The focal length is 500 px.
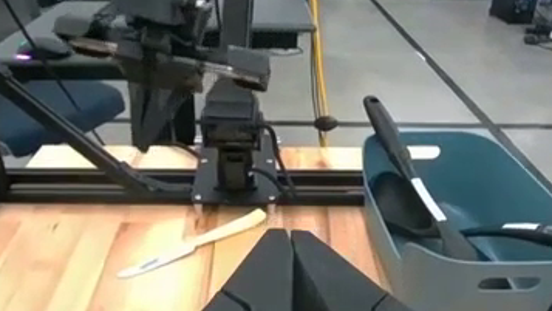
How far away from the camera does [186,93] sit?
1.383 ft

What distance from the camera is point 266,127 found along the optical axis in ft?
2.370

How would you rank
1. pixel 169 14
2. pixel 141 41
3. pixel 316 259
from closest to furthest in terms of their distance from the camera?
pixel 316 259, pixel 169 14, pixel 141 41

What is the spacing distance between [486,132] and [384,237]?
2.576 metres

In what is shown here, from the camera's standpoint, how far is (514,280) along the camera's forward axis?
0.491 m

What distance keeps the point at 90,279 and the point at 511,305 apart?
1.536ft

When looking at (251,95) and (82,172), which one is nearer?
(251,95)

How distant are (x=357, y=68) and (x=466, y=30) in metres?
1.653

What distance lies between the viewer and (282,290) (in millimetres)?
75

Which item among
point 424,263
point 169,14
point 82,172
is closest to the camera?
point 169,14

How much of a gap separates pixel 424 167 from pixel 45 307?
530 millimetres

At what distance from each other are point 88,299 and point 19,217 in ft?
0.712

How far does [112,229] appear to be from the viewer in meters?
0.683

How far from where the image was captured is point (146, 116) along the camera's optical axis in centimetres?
41.1

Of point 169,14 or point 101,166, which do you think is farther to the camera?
point 101,166

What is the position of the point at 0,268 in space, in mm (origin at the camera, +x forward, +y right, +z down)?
(606, -346, 142)

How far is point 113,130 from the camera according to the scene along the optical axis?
2.698 meters

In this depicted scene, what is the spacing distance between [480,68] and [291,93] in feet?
5.133

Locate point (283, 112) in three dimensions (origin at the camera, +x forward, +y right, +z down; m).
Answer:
(3.110, 0.041, -0.265)

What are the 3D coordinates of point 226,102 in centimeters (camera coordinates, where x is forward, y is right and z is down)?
(69.0, -6.9, -7.2)

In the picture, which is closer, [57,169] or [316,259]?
[316,259]

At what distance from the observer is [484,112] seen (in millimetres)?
3213

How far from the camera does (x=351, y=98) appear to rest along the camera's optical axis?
3347 mm
